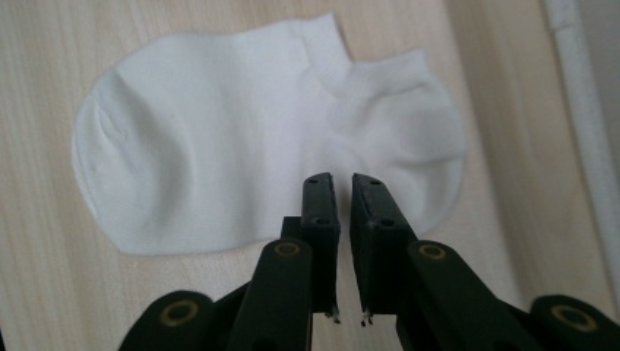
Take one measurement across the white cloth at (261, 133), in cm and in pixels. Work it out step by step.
True span ≈ 15.9 cm
Edges: (73, 150), (458, 116)
Span in the image = √((458 - 73)² + (150 - 116)²) = 386 px
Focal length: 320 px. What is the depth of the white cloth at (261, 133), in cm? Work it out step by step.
Depth = focal length · true span / span in the image = 320 · 15.9 / 386 = 13.2 cm
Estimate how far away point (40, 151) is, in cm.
13.0
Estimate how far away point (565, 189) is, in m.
0.13
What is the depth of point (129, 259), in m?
0.13
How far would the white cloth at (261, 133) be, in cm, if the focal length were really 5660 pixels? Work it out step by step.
Depth = focal length · true span / span in the image = 5660 · 15.9 / 386 = 233.1 cm
